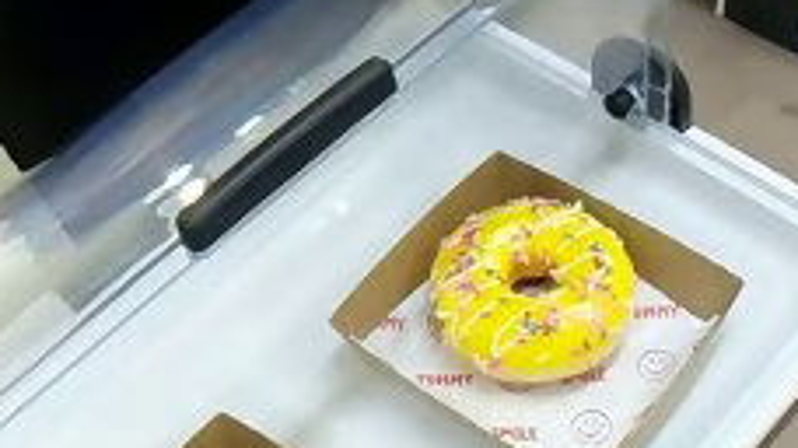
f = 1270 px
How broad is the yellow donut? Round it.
~9 centimeters

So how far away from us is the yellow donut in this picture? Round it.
~59 centimeters

